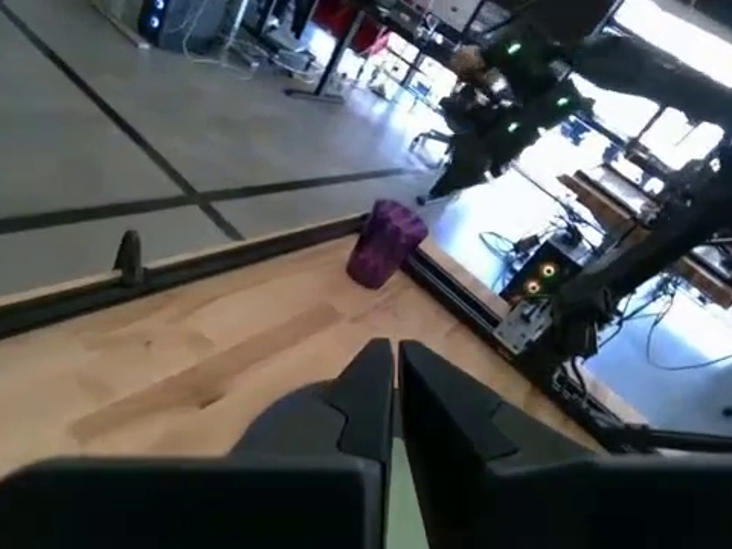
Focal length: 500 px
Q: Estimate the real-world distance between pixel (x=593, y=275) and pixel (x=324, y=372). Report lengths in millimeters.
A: 413 mm.
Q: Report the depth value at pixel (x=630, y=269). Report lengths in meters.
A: 0.675 m.
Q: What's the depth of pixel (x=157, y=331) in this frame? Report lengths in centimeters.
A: 50.2 cm.
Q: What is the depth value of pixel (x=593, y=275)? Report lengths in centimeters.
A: 70.8 cm.
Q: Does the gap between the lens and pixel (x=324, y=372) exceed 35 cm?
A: Yes.
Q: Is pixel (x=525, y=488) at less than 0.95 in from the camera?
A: No.
